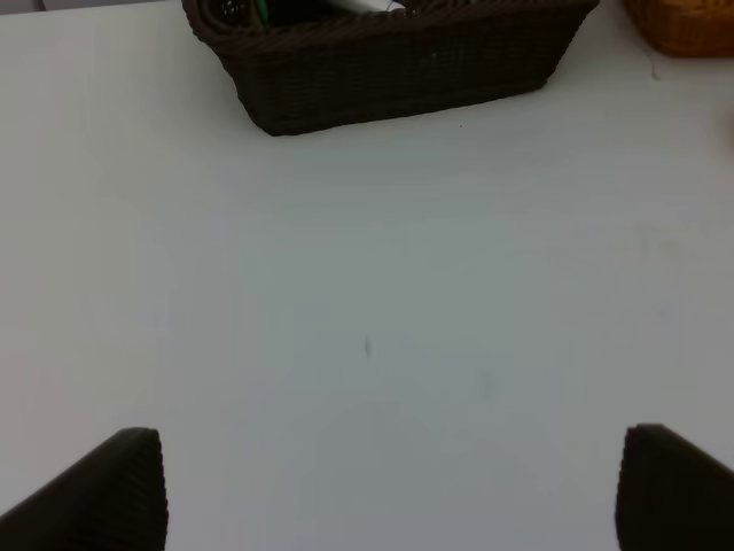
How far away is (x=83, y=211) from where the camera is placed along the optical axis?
0.485m

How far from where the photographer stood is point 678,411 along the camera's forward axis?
1.299 ft

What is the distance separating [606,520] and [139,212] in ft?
1.152

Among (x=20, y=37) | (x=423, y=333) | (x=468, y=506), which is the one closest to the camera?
(x=468, y=506)

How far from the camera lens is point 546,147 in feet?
1.729

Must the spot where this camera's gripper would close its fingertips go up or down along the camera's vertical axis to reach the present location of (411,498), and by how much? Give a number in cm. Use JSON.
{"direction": "down", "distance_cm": 8.4}

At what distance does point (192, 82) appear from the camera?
0.567 metres

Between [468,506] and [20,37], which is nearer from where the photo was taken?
[468,506]

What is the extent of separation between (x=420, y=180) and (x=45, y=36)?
0.356 meters

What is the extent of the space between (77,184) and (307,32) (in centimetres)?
19.9

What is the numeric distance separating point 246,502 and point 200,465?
0.110 ft

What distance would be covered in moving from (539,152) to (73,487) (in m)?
0.474

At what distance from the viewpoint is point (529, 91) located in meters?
0.557

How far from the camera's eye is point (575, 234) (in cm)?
47.6

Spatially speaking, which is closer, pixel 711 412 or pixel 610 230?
pixel 711 412

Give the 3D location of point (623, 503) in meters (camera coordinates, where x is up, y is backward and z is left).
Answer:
(-0.038, -0.121, -0.043)

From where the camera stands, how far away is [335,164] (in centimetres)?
51.5

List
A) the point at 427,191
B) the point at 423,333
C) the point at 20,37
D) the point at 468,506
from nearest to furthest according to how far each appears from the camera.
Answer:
1. the point at 468,506
2. the point at 423,333
3. the point at 427,191
4. the point at 20,37

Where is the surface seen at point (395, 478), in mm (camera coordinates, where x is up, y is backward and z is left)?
(-106, -373, -12)

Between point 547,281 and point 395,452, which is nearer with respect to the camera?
point 395,452

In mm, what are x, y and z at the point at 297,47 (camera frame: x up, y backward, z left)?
(148, -445, 48)

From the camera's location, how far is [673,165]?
51.5cm

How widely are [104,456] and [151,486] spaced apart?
0.013m

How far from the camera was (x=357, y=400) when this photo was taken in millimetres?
401

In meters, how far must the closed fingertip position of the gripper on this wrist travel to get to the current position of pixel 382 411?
0.276

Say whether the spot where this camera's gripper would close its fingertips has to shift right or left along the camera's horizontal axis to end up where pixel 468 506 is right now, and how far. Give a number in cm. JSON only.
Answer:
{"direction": "right", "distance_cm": 4.6}

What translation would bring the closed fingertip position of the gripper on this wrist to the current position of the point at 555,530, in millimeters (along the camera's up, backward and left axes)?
(-97, -233, -89)
